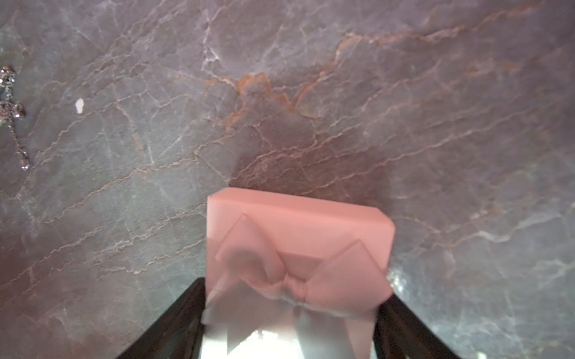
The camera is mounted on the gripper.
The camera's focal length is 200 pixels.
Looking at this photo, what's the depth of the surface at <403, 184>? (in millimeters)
About 90 mm.
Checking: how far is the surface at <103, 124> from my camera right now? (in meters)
About 0.11 m.
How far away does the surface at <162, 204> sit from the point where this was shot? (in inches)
About 4 in.
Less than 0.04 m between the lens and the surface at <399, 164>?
No.
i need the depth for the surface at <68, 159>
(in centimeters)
About 11 cm.
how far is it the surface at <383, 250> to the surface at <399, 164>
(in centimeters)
About 4 cm.
